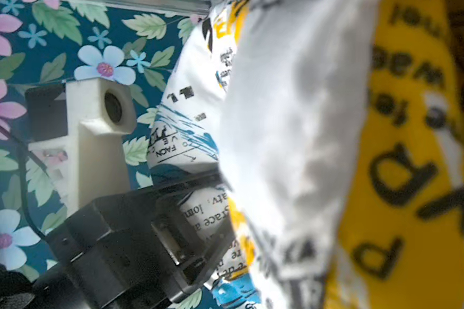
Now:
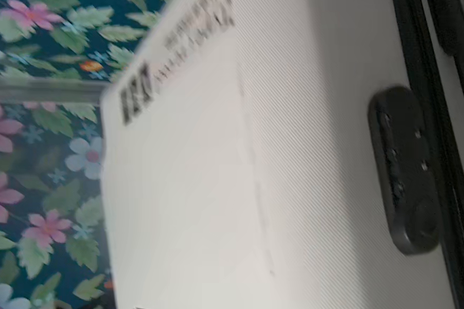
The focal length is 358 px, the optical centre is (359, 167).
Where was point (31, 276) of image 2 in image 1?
[41, 203]
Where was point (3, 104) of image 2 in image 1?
out of view
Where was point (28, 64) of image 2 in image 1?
out of view
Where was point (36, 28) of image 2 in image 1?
out of view
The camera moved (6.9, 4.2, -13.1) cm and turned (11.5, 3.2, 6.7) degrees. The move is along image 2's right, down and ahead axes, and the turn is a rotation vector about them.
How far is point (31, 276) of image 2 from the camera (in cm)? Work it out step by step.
Same point in image 1: (41, 203)
Lens distortion: small, but non-square pixels can throw off triangulation
Estimated depth ≈ 65.8 cm
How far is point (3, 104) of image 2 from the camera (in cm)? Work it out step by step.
Same point in image 1: out of view, so can't triangulate
Estimated depth ≈ 68.8 cm
